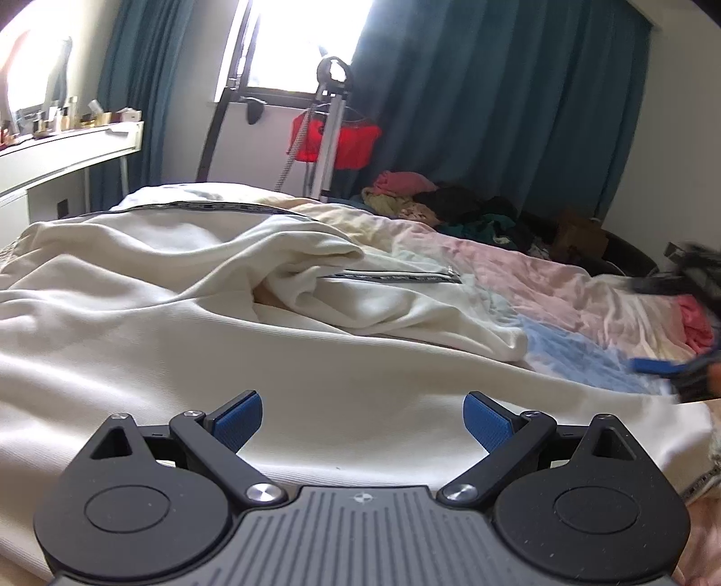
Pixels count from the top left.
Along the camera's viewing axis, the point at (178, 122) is 1.42 m out.
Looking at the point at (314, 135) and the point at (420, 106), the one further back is the point at (420, 106).
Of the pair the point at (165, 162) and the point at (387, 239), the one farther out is the point at (165, 162).
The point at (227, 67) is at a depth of 1.33 m.
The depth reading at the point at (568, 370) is 0.41 m.
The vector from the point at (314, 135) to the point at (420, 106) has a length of 0.66 m.
